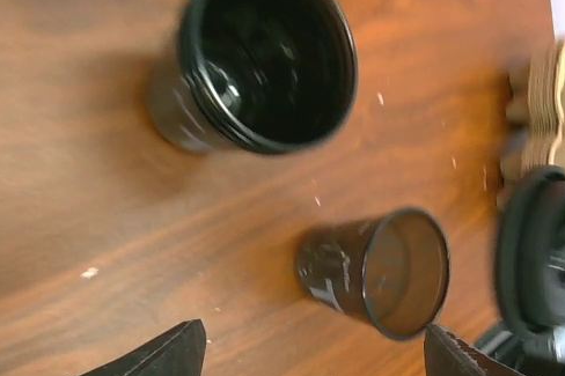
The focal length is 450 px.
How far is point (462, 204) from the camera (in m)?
0.495
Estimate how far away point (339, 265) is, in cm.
29.8
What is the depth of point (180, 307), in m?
0.295
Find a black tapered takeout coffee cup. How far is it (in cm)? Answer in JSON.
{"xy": [380, 270], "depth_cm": 33.7}
